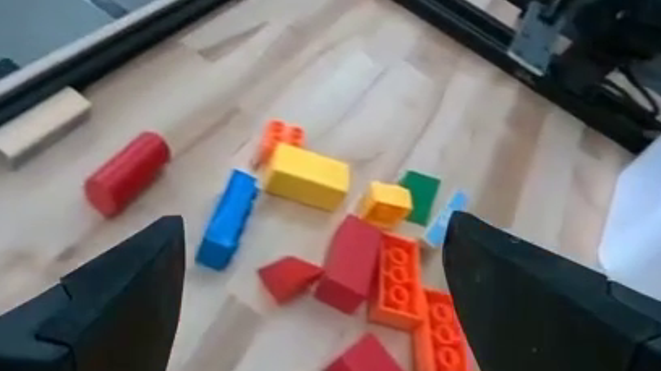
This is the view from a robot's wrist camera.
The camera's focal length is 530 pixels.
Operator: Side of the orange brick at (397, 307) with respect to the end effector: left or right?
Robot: Right.
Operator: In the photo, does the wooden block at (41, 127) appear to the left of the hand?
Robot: Yep.
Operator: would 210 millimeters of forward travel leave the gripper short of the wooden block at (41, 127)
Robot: Yep.
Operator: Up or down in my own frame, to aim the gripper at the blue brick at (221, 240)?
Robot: Down.
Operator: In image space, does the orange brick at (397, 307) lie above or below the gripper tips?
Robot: Below.
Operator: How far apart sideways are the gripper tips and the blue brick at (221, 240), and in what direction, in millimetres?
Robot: Left 39 millimeters.
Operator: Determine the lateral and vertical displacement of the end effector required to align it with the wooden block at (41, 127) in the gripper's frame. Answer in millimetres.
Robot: Left 171 millimeters and down 56 millimeters.
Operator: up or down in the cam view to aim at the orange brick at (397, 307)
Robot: Down.
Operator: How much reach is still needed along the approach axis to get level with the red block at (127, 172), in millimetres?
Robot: Around 235 millimeters.
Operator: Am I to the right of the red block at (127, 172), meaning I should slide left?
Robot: Yep.
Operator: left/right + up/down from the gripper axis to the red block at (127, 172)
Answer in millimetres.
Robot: Left 105 millimeters and down 81 millimeters.
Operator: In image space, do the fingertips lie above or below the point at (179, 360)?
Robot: Above.
